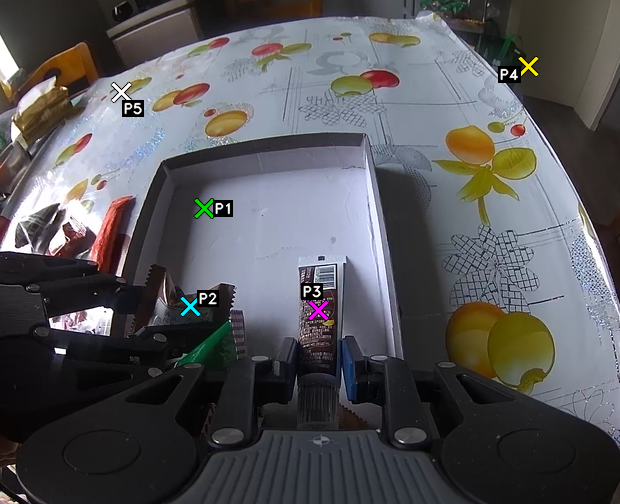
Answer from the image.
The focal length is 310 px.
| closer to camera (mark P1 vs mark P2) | mark P2 |
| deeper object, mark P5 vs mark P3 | mark P5 |
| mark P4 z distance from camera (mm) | 1279 |
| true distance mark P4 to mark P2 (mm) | 2136 |
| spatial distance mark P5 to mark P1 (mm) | 490 |
